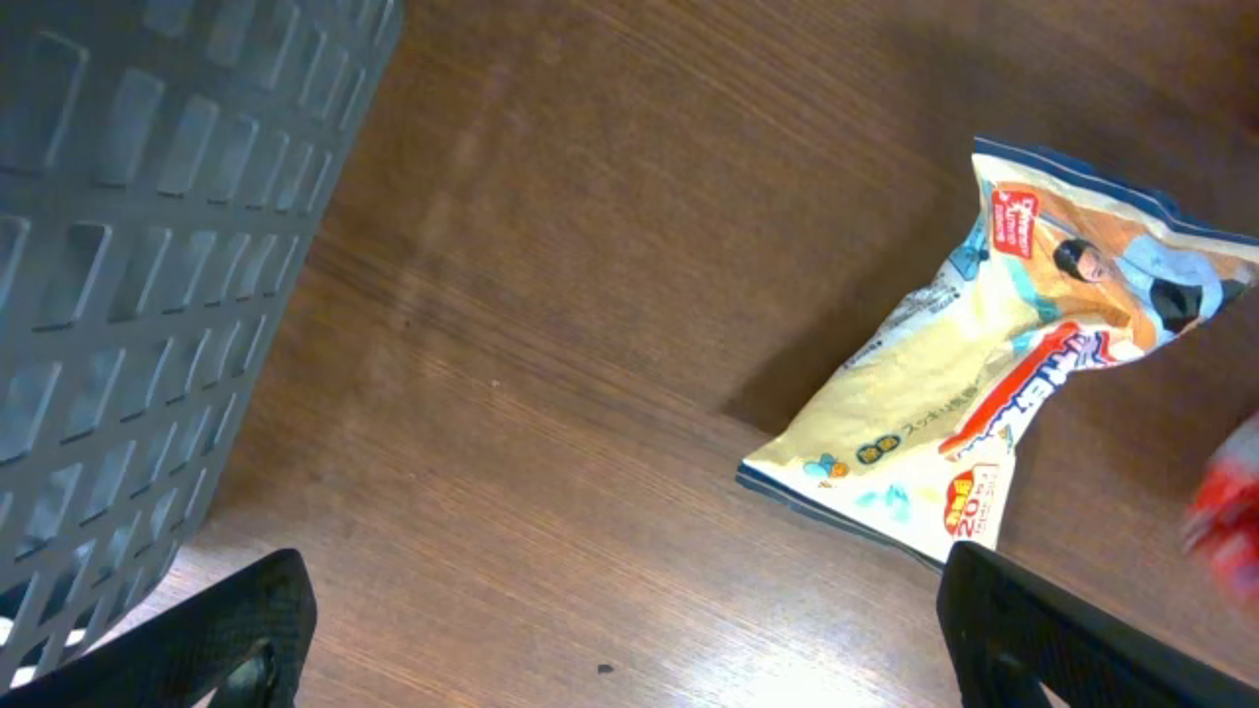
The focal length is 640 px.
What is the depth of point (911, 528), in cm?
28.6
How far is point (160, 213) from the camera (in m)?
0.17
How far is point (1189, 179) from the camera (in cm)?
31.3
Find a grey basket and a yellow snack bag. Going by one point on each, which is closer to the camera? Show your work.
Grey basket: pixel (185, 101), depth ≈ 15.8 cm
Yellow snack bag: pixel (1082, 276), depth ≈ 23.4 cm
Compare the depths: 15.8 < 23.4
Closer: grey basket
